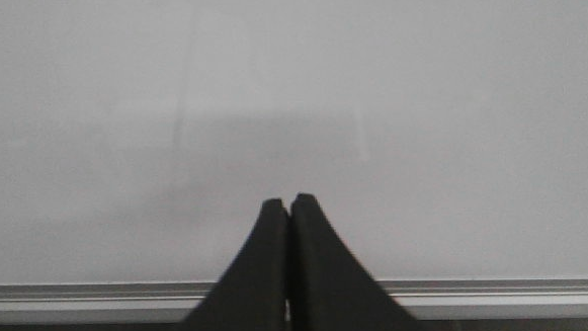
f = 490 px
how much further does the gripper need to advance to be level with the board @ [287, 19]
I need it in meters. 0.121 m.
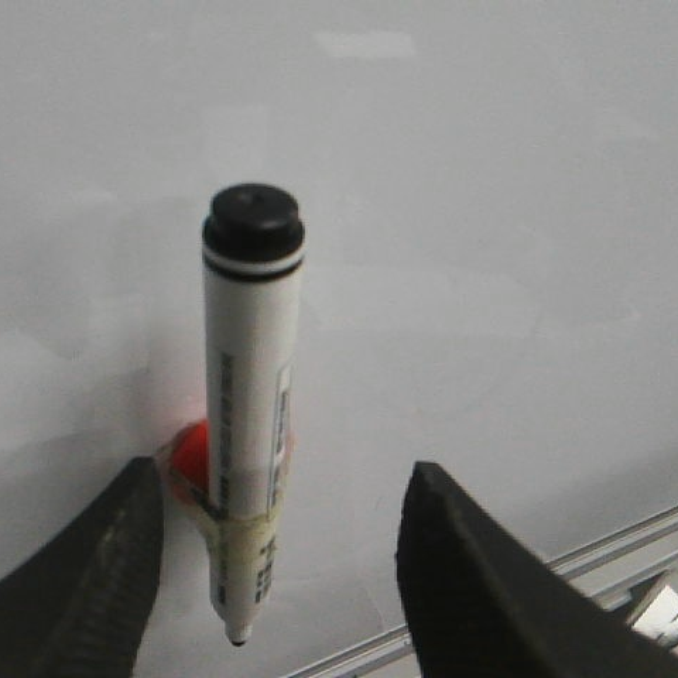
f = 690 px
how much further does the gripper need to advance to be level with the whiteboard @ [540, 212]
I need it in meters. 0.075 m.
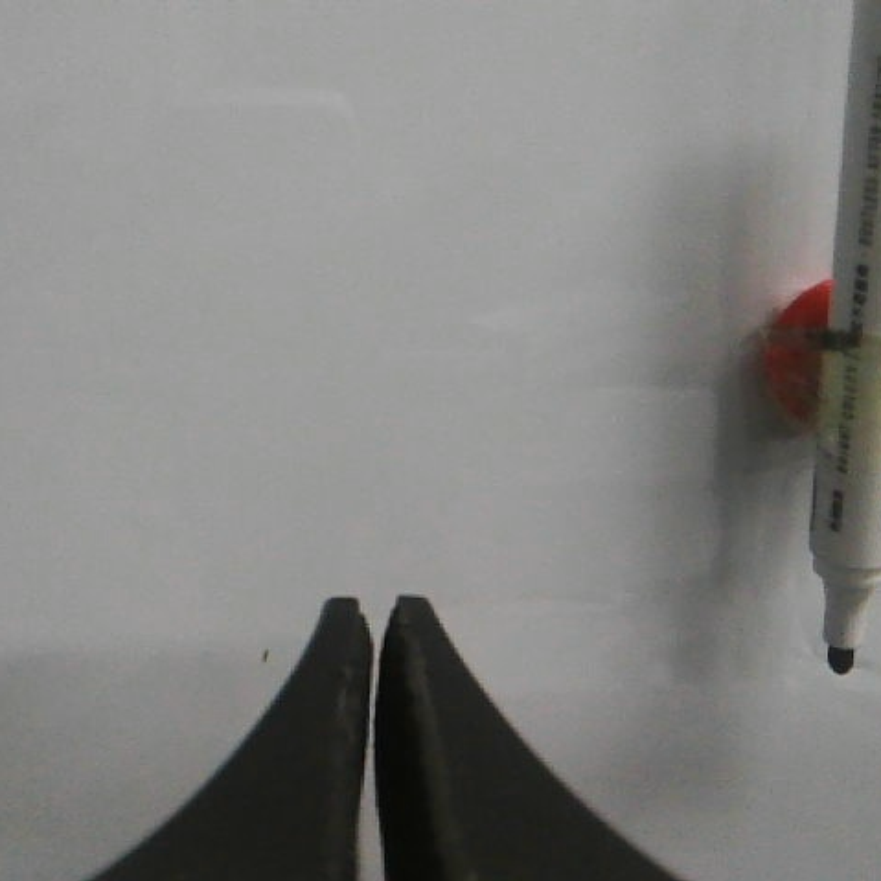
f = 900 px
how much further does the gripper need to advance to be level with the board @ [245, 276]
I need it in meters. 0.074 m.
